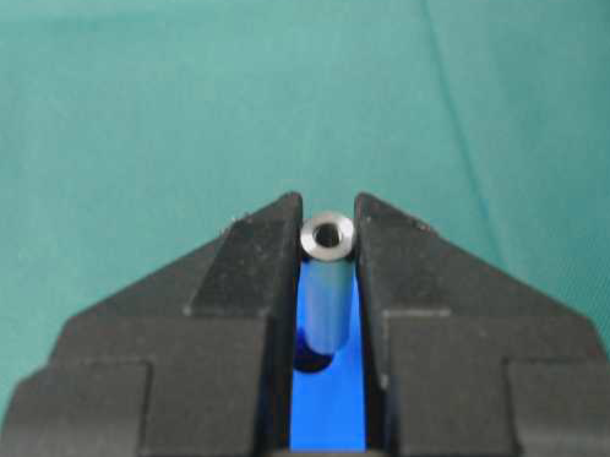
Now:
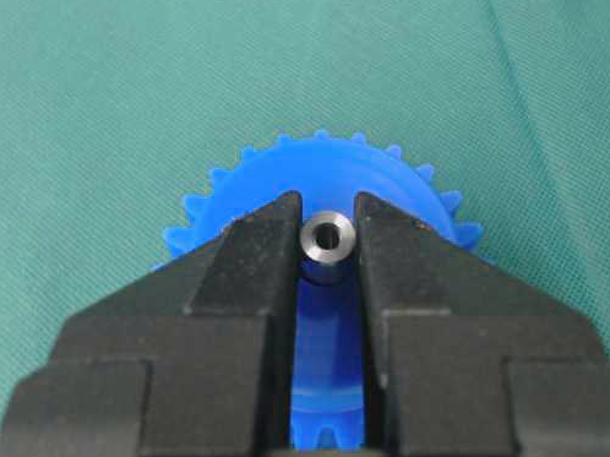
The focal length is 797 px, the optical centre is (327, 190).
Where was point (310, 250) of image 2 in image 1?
moved
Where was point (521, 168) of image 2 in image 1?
hidden
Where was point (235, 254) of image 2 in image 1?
on the gripper
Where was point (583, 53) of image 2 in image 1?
[538, 165]
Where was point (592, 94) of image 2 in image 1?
[545, 201]
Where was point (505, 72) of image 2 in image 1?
[470, 182]
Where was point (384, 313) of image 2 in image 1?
on the gripper
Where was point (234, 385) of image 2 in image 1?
on the gripper
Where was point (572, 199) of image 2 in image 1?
hidden
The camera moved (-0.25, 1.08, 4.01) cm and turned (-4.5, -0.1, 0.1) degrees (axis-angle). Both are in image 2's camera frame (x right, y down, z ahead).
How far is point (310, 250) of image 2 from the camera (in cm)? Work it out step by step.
Match in image 1: it moved, so can't triangulate
Estimated depth ≈ 14.0 cm
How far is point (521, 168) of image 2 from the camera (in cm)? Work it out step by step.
Match in image 1: hidden, so can't triangulate
Estimated depth ≈ 23.3 cm
